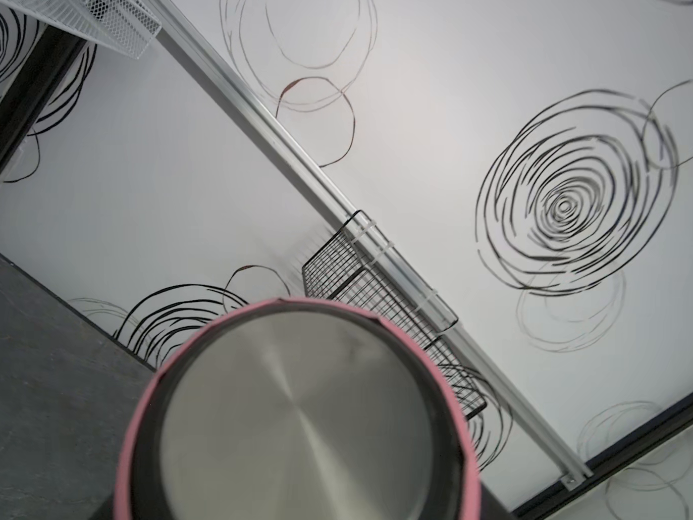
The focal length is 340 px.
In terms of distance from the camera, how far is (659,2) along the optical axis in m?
0.546

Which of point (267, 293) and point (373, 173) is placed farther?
point (267, 293)

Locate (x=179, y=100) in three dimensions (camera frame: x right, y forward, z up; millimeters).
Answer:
(-239, 452, 214)

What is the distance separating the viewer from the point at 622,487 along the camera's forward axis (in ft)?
2.646

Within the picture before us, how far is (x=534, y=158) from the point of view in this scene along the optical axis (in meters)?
0.585

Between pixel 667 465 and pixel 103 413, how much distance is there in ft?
3.472

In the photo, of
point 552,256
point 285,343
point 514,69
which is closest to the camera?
point 285,343

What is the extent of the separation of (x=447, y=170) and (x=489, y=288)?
8.61 inches

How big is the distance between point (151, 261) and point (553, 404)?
2.694ft

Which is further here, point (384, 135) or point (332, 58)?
point (384, 135)

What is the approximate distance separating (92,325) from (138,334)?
7.3 centimetres

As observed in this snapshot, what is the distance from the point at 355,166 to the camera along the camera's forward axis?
0.532 metres

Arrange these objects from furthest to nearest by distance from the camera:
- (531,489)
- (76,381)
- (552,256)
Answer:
(531,489)
(552,256)
(76,381)

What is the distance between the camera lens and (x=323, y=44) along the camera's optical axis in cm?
47.3

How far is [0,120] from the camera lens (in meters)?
0.383

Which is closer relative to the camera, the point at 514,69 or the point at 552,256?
the point at 514,69

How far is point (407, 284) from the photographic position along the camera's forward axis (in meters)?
0.581

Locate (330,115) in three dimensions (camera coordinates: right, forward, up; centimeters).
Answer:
(-2.7, 50.3, 20.0)

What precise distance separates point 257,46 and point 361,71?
0.150 meters

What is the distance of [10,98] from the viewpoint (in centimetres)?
37.8

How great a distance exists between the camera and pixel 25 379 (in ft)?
1.198

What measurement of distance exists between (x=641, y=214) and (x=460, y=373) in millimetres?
396

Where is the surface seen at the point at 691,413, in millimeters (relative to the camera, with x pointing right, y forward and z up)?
(690, 799, -291)
